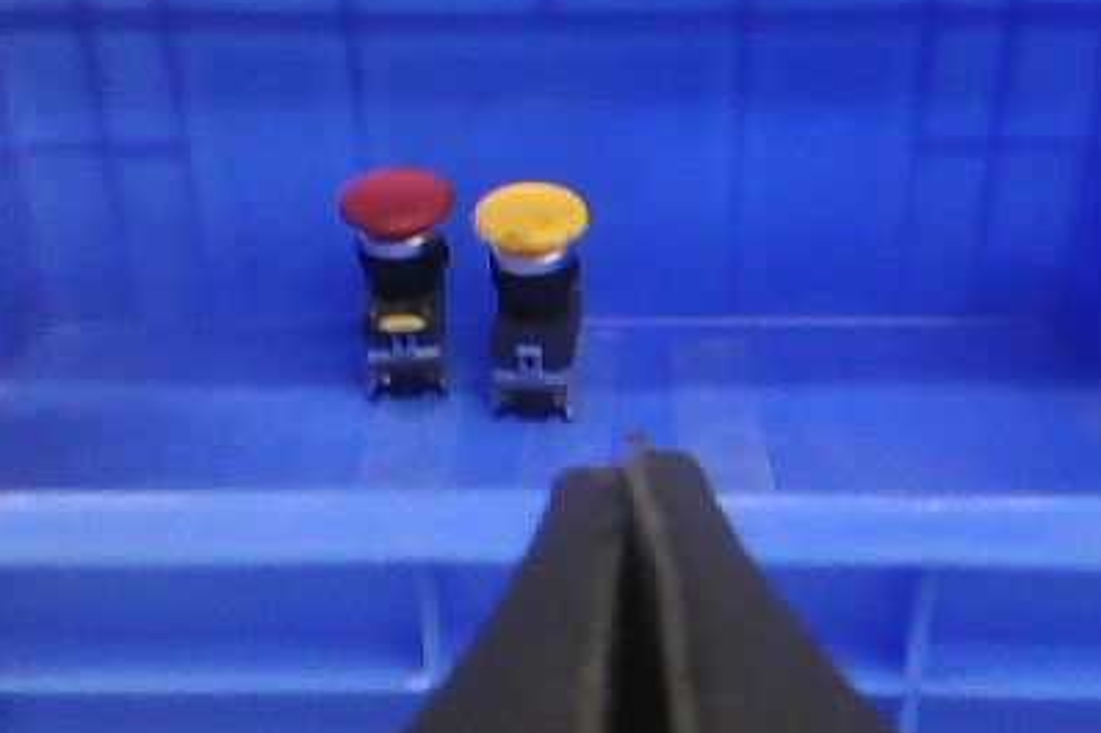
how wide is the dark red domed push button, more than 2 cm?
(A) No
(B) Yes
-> B
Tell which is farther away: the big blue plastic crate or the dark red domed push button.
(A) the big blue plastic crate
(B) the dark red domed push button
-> B
